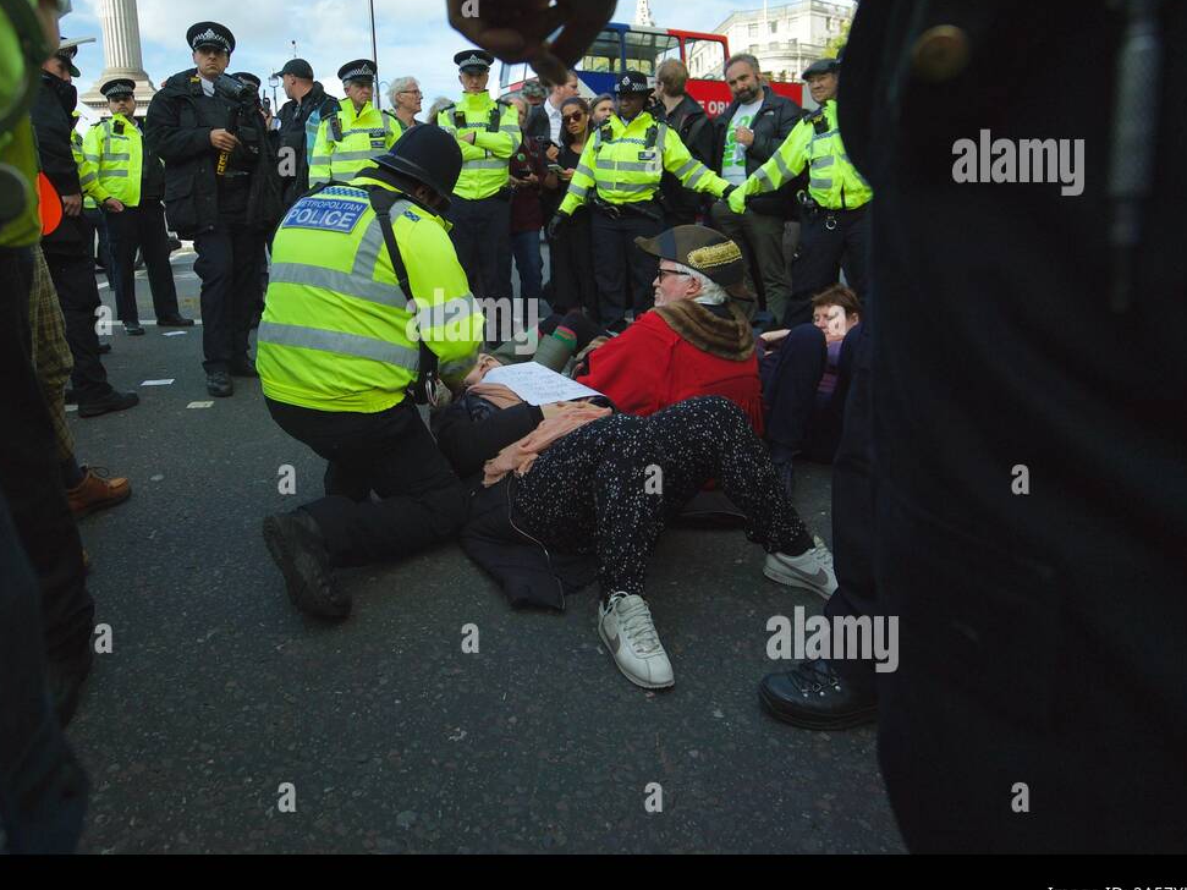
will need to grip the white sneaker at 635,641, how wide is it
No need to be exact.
0.1 m
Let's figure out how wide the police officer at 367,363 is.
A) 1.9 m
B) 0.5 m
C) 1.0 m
B)
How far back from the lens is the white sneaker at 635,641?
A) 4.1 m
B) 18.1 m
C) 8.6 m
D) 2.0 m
D)
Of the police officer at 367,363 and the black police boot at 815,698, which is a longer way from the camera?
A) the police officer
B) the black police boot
A)
